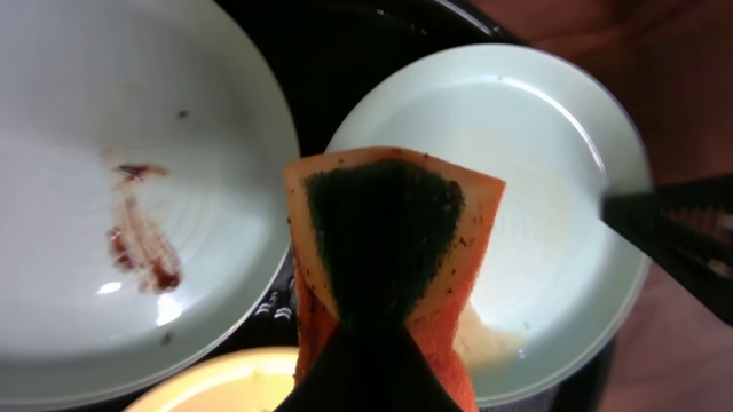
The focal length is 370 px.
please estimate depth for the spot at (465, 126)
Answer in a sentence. It's roughly 0.196 metres from the lens.
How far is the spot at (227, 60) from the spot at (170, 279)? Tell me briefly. roughly 0.104 metres
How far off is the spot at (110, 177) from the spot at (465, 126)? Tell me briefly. ~0.170 metres
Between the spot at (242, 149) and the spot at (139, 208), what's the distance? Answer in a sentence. That's roughly 0.053 metres.
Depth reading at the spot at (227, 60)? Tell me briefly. Approximately 0.159 metres.
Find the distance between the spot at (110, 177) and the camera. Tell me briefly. 0.161 metres, roughly.
